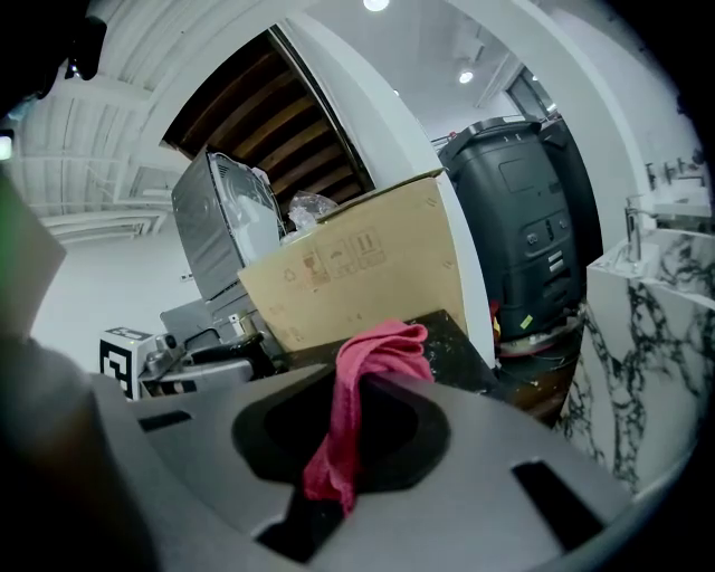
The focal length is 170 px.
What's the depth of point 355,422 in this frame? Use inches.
Approximately 3.4 inches
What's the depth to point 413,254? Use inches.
Approximately 12.1 inches
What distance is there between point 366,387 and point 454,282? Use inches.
Approximately 12.7 inches
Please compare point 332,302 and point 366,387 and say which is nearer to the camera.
Point 366,387
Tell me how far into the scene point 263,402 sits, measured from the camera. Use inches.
Approximately 2.1 inches
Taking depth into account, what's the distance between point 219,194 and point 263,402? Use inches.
Approximately 40.8 inches
